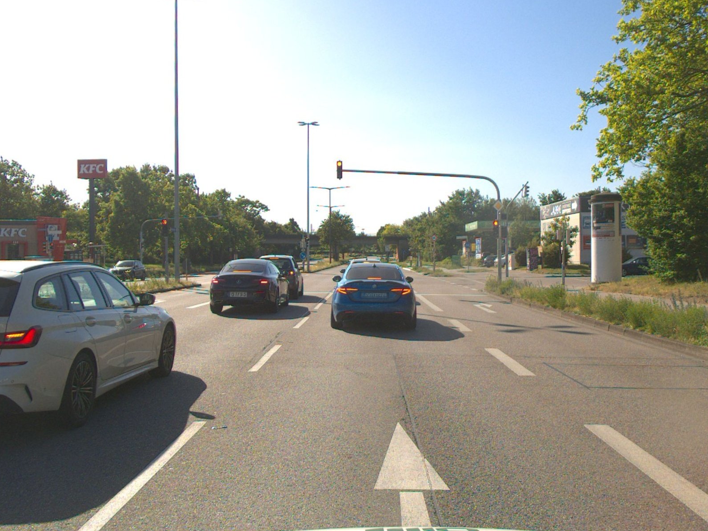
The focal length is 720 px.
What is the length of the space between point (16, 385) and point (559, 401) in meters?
5.45

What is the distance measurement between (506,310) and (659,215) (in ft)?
24.8

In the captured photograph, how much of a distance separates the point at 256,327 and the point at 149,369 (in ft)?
24.8

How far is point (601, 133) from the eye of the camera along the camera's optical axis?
24.3 m

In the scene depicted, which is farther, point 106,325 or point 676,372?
point 676,372

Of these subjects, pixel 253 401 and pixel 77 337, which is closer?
pixel 77 337

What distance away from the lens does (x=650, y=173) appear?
92.0 feet

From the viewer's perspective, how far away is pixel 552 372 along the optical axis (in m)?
10.0

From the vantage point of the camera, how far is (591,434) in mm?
6324

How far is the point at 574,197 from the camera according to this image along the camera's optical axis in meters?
66.7

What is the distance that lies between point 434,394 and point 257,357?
3820 mm

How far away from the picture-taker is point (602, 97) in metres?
22.6

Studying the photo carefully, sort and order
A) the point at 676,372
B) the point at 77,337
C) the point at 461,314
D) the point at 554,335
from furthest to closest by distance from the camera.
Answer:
the point at 461,314, the point at 554,335, the point at 676,372, the point at 77,337

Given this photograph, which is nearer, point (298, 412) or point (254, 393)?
point (298, 412)

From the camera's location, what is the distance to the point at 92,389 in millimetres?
6884

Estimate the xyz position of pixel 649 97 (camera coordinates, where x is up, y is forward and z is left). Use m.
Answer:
(4.85, 21.26, -8.90)

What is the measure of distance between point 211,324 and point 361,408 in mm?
9926

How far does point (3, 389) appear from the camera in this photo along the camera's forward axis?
553 centimetres

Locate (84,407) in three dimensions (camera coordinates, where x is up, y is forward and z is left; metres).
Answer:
(-1.23, 6.64, 2.44)

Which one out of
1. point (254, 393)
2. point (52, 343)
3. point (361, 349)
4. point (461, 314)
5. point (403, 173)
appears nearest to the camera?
point (52, 343)

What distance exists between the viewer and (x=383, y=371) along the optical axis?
9874mm

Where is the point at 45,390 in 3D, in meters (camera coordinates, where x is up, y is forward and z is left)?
(-0.97, 5.92, 2.49)

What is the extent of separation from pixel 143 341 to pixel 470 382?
401 cm
